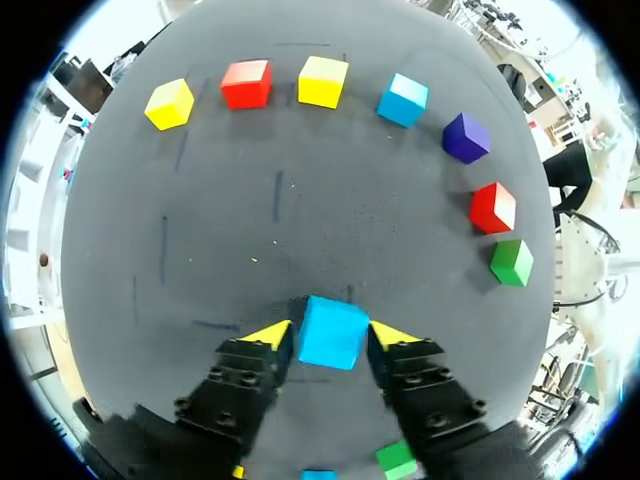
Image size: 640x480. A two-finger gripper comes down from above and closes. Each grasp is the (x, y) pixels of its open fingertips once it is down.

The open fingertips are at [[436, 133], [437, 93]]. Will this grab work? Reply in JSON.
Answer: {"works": false, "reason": "slips"}

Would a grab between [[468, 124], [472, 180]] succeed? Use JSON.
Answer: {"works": true}

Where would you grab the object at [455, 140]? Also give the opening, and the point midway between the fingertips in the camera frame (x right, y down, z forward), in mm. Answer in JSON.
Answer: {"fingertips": [[436, 116], [482, 170]], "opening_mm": 65, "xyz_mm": [119, -92, 147]}

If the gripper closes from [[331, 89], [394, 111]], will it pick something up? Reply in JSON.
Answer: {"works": false, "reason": "finger_hits_object"}

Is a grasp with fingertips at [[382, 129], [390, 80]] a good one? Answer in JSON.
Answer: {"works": true}

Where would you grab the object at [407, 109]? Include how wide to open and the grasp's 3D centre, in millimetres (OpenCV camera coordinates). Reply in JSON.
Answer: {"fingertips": [[368, 92], [425, 121]], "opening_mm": 53, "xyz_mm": [57, -115, 141]}

